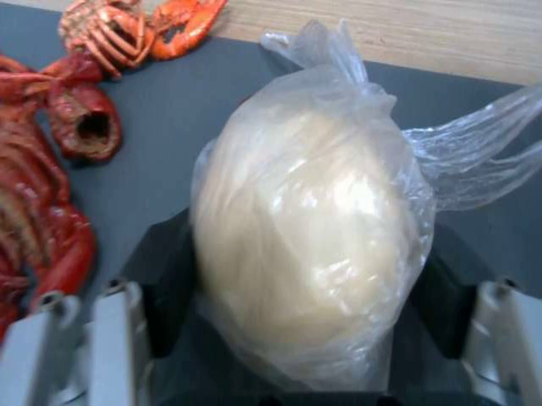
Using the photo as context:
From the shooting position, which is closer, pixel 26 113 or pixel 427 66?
pixel 26 113

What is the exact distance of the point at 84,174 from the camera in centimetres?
13.8

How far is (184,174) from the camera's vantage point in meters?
0.138

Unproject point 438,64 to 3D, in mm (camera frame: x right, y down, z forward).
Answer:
(118, -73, 189)

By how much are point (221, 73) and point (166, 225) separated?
103 mm

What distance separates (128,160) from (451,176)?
0.171m

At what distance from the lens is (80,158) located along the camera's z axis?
135 millimetres

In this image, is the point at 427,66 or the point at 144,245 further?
the point at 427,66

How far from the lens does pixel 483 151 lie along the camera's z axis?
14.9 cm

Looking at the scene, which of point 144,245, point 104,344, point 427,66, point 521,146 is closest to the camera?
point 104,344

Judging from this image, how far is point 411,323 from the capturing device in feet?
0.361

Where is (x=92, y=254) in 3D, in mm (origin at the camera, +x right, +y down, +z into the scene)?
(-72, 16, 108)

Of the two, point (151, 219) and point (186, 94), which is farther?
point (186, 94)

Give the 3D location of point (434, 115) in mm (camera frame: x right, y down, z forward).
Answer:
(99, -40, 164)

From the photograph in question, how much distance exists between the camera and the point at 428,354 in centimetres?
10.4

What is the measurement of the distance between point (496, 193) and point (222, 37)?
0.188 metres

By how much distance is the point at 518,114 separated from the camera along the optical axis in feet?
0.532

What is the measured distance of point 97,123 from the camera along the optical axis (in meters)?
0.142

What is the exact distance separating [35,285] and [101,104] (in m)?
0.067

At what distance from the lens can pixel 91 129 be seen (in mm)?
140

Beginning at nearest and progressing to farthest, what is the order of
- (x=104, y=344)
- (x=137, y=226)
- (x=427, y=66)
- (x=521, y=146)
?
(x=104, y=344) < (x=137, y=226) < (x=521, y=146) < (x=427, y=66)

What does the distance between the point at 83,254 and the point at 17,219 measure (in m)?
0.024

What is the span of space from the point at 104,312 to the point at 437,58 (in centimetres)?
22.6
